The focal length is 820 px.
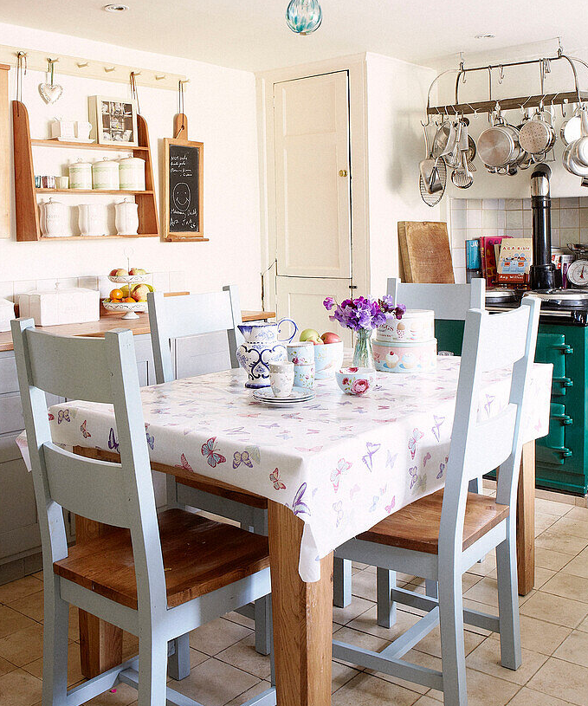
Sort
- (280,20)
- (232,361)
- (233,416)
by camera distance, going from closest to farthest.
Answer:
(233,416) < (232,361) < (280,20)

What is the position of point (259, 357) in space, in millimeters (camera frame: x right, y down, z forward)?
(-98, 12, 2300)

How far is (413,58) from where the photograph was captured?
449 centimetres

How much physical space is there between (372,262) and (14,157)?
6.24 feet

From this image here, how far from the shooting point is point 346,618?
262 cm

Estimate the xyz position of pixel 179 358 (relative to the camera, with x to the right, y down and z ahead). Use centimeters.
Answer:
(-49, 2, 353)

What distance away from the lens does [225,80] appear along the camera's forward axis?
466 centimetres

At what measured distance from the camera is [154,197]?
4.18m

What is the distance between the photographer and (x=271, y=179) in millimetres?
4871

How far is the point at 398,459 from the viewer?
191 cm

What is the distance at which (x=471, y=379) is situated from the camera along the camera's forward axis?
190cm

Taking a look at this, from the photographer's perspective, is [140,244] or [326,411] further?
[140,244]

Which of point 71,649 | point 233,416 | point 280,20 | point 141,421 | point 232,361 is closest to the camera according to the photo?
point 141,421

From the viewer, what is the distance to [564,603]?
2.72 meters

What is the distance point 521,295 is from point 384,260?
76 centimetres

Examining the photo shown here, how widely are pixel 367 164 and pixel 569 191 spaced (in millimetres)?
1053

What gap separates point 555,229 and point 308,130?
147 cm

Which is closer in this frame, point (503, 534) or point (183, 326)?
point (503, 534)

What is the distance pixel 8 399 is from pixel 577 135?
9.51 feet

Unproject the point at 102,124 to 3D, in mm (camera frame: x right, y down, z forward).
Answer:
(-927, -1107, 3968)

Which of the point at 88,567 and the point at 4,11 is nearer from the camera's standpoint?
the point at 88,567

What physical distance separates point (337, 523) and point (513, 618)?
0.85m

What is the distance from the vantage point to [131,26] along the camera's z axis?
3712 millimetres
